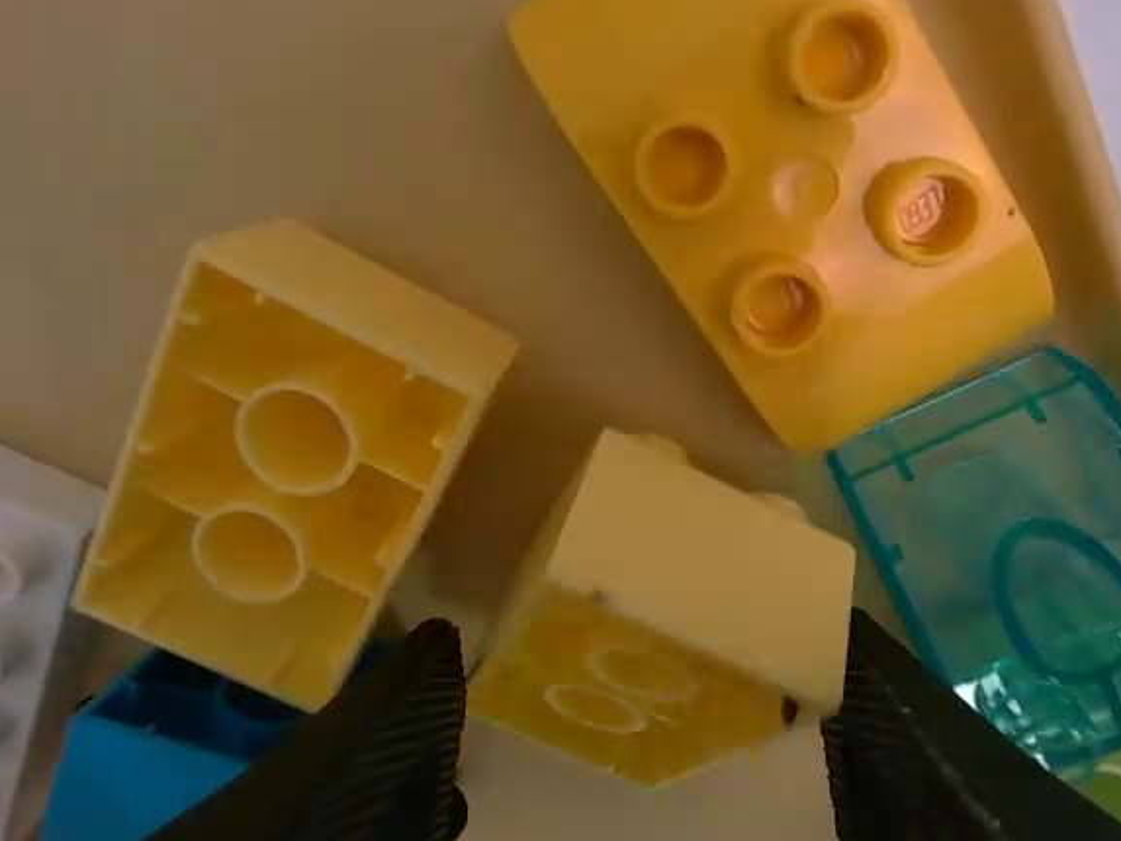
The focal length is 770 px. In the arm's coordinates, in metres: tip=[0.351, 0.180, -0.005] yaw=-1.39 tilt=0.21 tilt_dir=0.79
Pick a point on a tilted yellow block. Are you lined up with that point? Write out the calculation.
Tilted yellow block: pixel (683, 570)
Going straight down, the gripper lands at: (644, 656)
Offset right in the picture ~ 0.005 m
Offset up in the picture ~ 0.019 m
Picture right, in the arm's axes = (cos(yaw), sin(yaw)) = (cos(-1.39), sin(-1.39)) = (0.180, -0.984)
Picture up, in the arm's axes = (-sin(yaw), cos(yaw)) = (0.984, 0.180)
Move = offset right * picture right + offset up * picture up = 0.005 * (0.180, -0.984) + 0.019 * (0.984, 0.180) = (0.020, -0.002) m
New position = tip + move = (0.351, 0.180) + (0.020, -0.002) = (0.371, 0.178) m
Length of the move = sqrt(0.020**2 + (-0.002)**2) = 0.02010 m
Lined up (within 0.02 m)? 0.02010 >= 0.02, so no
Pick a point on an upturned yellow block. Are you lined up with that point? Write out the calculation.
Upturned yellow block: pixel (282, 452)
Going straight down, the gripper lands at: (644, 656)
Offset right in the picture ~ -0.041 m
Offset up in the picture ~ 0.028 m
Picture right, in the arm's axes = (cos(yaw), sin(yaw)) = (cos(-1.39), sin(-1.39)) = (0.180, -0.984)
Picture up, in the arm's axes = (-sin(yaw), cos(yaw)) = (0.984, 0.180)
Move = offset right * picture right + offset up * picture up = -0.041 * (0.180, -0.984) + 0.028 * (0.984, 0.180) = (0.020, 0.045) m
New position = tip + move = (0.351, 0.180) + (0.020, 0.045) = (0.371, 0.225) m
Length of the move = sqrt(0.020**2 + 0.045**2) = 0.049 m
Lined up (within 0.02 m)? 0.049 >= 0.02, so no
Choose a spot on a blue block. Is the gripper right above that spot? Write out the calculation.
Blue block: pixel (145, 763)
Going straight down, the gripper lands at: (644, 656)
Offset right in the picture ~ -0.056 m
Offset up in the picture ~ -0.007 m
Picture right, in the arm's axes = (cos(yaw), sin(yaw)) = (cos(-1.39), sin(-1.39)) = (0.180, -0.984)
Picture up, in the arm's axes = (-sin(yaw), cos(yaw)) = (0.984, 0.180)
Move = offset right * picture right + offset up * picture up = -0.056 * (0.180, -0.984) + (-0.007) * (0.984, 0.180) = (-0.017, 0.054) m
New position = tip + move = (0.351, 0.180) + (-0.017, 0.054) = (0.334, 0.234) m
Length of the move = sqrt((-0.017)**2 + 0.054**2) = 0.057 m
Lined up (within 0.02 m)? 0.057 >= 0.02, so no
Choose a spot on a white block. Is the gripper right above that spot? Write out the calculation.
White block: pixel (38, 587)
Going straight down, the gripper lands at: (644, 656)
Offset right in the picture ~ -0.085 m
Offset up in the picture ~ 0.003 m
Picture right, in the arm's axes = (cos(yaw), sin(yaw)) = (cos(-1.39), sin(-1.39)) = (0.180, -0.984)
Picture up, in the arm's axes = (-sin(yaw), cos(yaw)) = (0.984, 0.180)
Move = offset right * picture right + offset up * picture up = -0.085 * (0.180, -0.984) + 0.003 * (0.984, 0.180) = (-0.012, 0.084) m
New position = tip + move = (0.351, 0.180) + (-0.012, 0.084) = (0.339, 0.264) m
Length of the move = sqrt((-0.012)**2 + 0.084**2) = 0.085 m
Lined up (within 0.02 m)? 0.085 >= 0.02, so no
